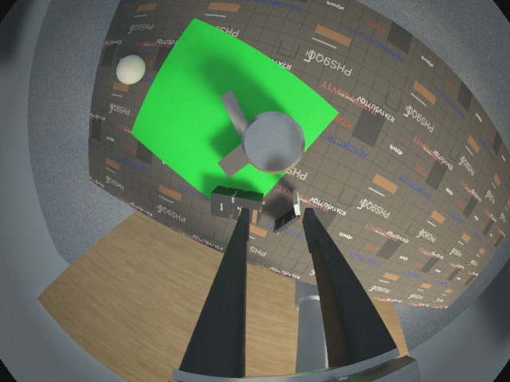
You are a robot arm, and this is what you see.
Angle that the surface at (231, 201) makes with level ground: 0 deg
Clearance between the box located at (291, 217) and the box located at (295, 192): 11 mm
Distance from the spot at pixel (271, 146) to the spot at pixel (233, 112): 139 mm
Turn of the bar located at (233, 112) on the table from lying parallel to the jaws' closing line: 65 deg
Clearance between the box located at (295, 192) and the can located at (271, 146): 70 mm
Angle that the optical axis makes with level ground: 65 deg
